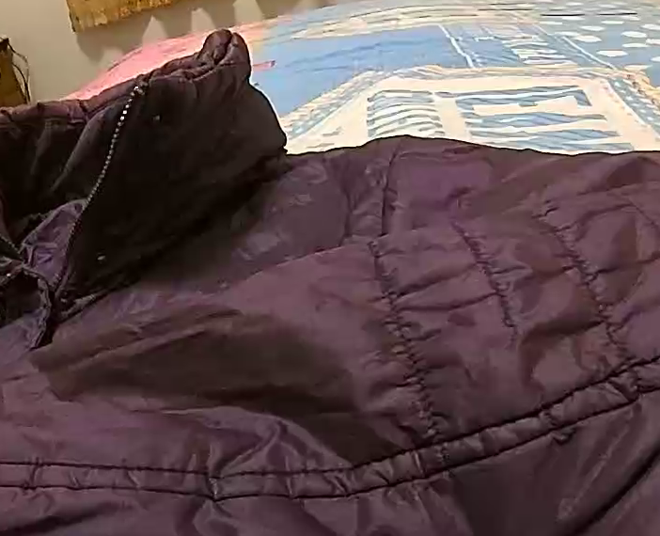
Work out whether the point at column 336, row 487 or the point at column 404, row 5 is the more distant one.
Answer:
point at column 404, row 5
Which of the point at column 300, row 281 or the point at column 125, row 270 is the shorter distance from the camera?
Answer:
point at column 300, row 281
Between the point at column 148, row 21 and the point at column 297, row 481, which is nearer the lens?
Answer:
point at column 297, row 481
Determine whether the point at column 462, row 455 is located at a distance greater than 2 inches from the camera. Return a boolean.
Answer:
true
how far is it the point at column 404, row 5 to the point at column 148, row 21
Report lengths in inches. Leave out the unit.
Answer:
51.6
